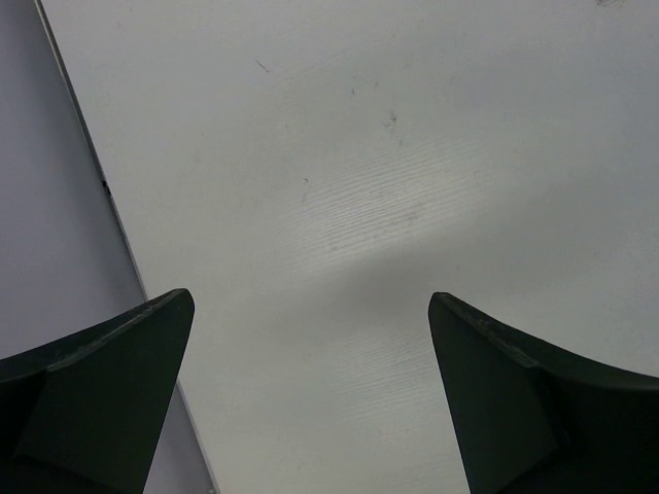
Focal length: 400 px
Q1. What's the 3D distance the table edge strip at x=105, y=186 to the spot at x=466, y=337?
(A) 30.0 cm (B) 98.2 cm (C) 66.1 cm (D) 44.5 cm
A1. (D)

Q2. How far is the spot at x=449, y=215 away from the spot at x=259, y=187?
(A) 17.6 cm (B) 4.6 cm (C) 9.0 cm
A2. (A)

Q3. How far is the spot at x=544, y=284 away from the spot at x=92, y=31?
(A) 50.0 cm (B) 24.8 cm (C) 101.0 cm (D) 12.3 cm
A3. (A)

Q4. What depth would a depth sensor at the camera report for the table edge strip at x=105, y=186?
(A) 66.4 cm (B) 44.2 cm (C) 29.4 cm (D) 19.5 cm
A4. (B)

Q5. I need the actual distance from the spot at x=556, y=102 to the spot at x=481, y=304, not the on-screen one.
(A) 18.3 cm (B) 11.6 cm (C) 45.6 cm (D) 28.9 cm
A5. (A)

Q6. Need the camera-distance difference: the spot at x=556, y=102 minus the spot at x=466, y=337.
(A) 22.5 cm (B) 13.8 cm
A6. (A)

